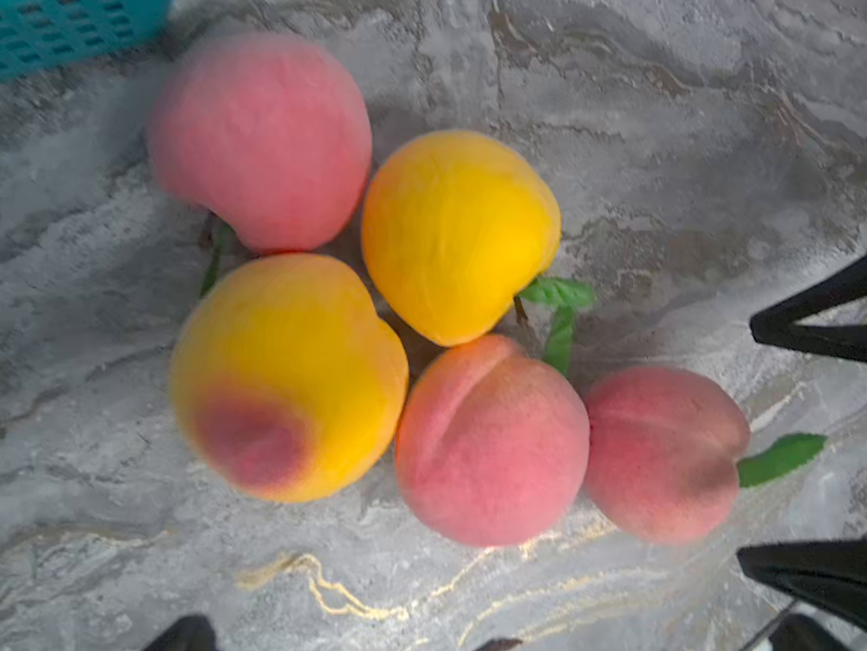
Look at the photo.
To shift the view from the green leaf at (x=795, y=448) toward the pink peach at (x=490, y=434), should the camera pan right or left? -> Left.
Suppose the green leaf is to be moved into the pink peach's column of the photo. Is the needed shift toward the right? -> No.
